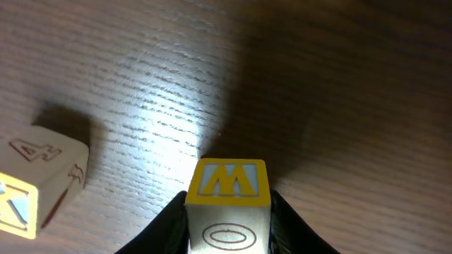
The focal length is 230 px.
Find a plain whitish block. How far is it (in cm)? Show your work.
Pixel: (43, 156)
Endpoints: (44, 128), (44, 226)
Size in the image = 226 - 128 = 98 px
Real size ≈ 4.3 cm
Depth = focal length × real size / size in the image = 230 × 4.3 / 98 = 10.1 cm
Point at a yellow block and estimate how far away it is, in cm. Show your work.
Pixel: (229, 180)
Endpoints: (191, 181), (267, 183)
Size in the image = √((267 - 191)² + (183 - 181)²) = 76 px
Real size ≈ 2.8 cm
Depth = focal length × real size / size in the image = 230 × 2.8 / 76 = 8.5 cm
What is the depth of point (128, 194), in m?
0.117
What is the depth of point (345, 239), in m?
0.116
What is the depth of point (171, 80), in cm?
9.2
